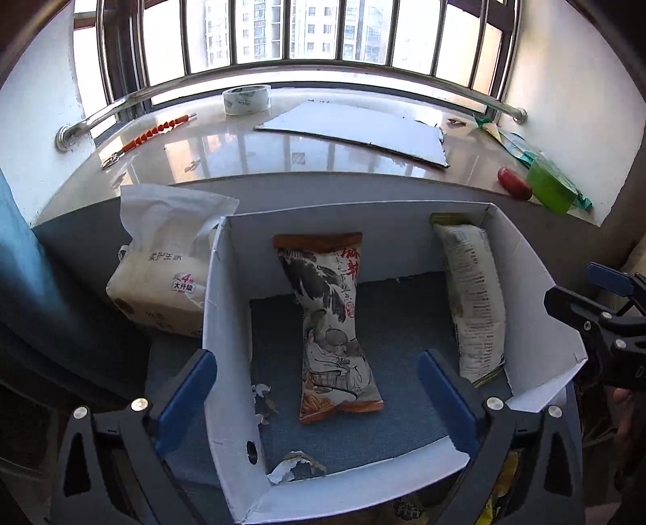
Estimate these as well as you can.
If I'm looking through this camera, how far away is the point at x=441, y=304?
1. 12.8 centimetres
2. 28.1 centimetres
2
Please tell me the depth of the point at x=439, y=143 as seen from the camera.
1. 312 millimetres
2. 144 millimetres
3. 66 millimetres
1
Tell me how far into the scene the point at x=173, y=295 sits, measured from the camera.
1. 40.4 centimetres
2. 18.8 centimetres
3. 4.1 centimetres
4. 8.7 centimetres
2
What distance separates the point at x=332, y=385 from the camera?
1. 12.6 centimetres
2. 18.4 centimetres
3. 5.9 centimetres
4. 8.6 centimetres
2
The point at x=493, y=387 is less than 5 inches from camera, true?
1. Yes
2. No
2
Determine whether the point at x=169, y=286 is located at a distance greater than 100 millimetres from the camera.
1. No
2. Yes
2
